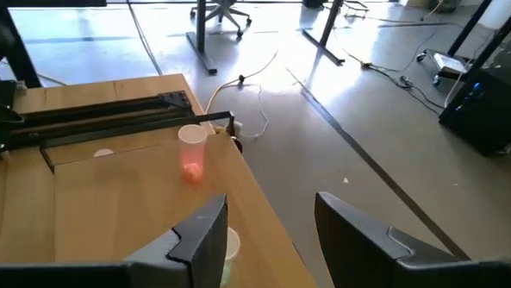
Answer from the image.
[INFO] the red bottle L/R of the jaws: left
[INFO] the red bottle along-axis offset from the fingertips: 15.8 centimetres
